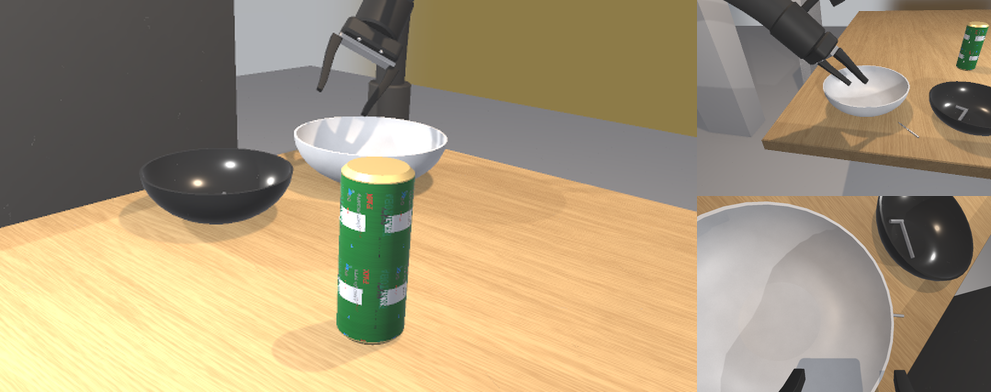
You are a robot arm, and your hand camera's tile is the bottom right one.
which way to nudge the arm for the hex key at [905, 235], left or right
Right
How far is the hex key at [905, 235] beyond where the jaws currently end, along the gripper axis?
0.209 metres
